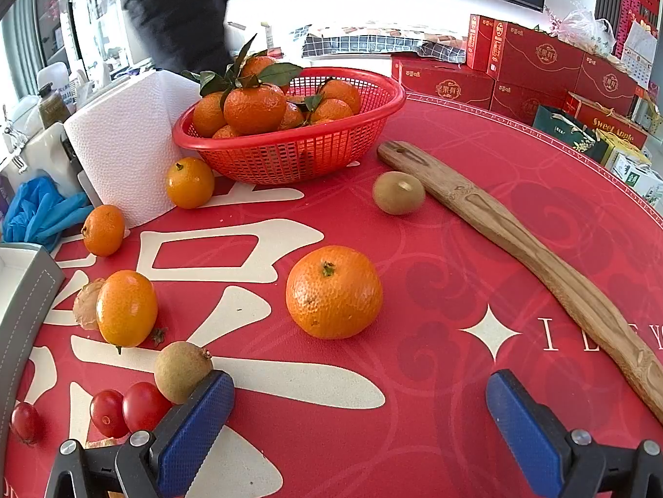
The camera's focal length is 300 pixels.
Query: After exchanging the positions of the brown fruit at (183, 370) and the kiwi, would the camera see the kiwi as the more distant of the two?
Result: No.
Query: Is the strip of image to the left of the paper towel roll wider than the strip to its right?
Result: No.
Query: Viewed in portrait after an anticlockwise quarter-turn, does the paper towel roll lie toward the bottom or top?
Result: Bottom.
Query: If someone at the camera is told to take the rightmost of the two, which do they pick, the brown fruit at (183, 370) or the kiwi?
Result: The kiwi.
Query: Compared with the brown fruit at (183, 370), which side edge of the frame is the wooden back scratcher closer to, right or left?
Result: Right.
